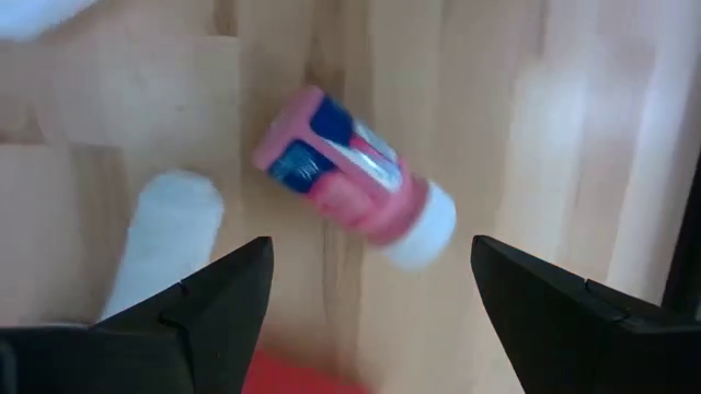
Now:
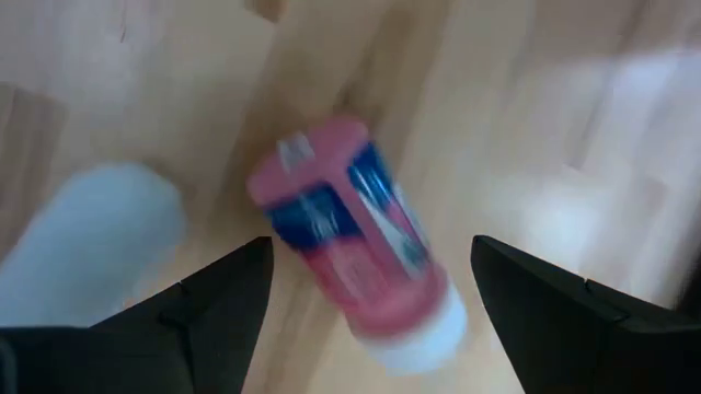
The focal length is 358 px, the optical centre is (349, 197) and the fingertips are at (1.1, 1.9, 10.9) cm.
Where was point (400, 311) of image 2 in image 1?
[393, 217]
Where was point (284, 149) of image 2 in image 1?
[274, 127]
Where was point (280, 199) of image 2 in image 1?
[273, 161]
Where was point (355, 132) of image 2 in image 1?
[312, 95]
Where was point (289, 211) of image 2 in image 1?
[281, 167]
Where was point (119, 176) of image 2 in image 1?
[169, 182]
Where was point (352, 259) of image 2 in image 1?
[339, 189]
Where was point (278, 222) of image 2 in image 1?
[279, 178]
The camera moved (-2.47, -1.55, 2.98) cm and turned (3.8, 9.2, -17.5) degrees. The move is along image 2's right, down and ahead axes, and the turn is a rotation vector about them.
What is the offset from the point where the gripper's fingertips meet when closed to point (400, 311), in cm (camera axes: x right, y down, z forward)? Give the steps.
Same point in image 1: (393, 217)
Lens distortion: small
Corrected for the turn = (393, 217) rotated by (-3.8, -9.2, 17.5) degrees = (325, 244)
Parallax in x = 325 - 400 = -75 px
Pixels from centre = 325 - 349 = -24 px
Depth = (focal length * move right - pixels from centre * move ahead) / parallax = (358 * (-2.47) - (-24) * 2.98) / (-75) = (-884.26 - (-71.52)) / (-75) = -812.74 / (-75) = 10.8 cm
Right of the camera = (x - centre x) * depth / focal length = (400 - 349) * 10.8 / 358 = 1.5 cm
Down from the camera = (y - centre y) * depth / focal length = (311 - 197) * 10.8 / 358 = 3.4 cm
From the fingertips = (right, down, depth) - fingertips = (1.5, 3.4, 10.8) - (1.1, 1.9, 10.9) = (0.4, 1.5, -0.1) cm
Is that point where the fingertips would close? maybe
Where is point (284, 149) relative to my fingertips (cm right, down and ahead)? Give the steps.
Same point in image 1: (274, 127)
Lens distortion: small
Corrected for the turn = (274, 127) rotated by (-3.8, -9.2, 17.5) degrees = (236, 120)
Parallax in x = 236 - 284 = -48 px
Pixels from centre = 236 - 349 = -113 px
Depth = (focal length * move right - pixels from centre * move ahead) / parallax = (358 * (-2.47) - (-113) * 2.98) / (-48) = (-884.26 - (-336.74)) / (-48) = -547.52 / (-48) = 11.4 cm
Right of the camera = (x - centre x) * depth / focal length = (284 - 349) * 11.4 / 358 = -2.1 cm
Down from the camera = (y - centre y) * depth / focal length = (149 - 197) * 11.4 / 358 = -1.5 cm
From the fingertips = (right, down, depth) - fingertips = (-2.1, -1.5, 11.4) - (1.1, 1.9, 10.9) = (-3.2, -3.4, 0.5) cm
Is that point where the fingertips would close? no
